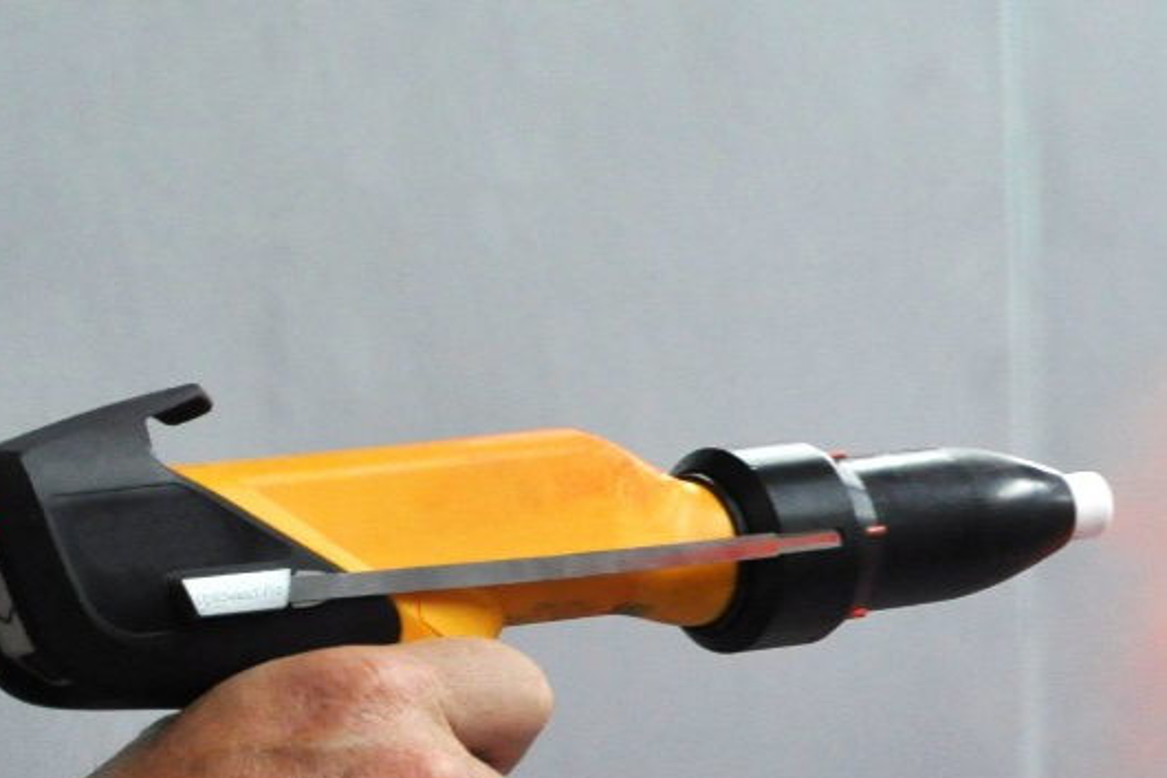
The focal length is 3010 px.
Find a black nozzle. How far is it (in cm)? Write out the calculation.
Position in the image: (877, 527)
Endpoints: (740, 567), (1102, 488)
Size in the image = √((1102 - 740)² + (567 - 488)²) = 371 px
Physical size ≈ 9.2 cm
Depth = focal length × physical size / size in the image = 3010 × 9.2 / 371 = 74.6 cm
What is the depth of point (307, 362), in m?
0.984
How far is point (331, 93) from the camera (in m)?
0.984
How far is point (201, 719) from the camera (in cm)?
68.0
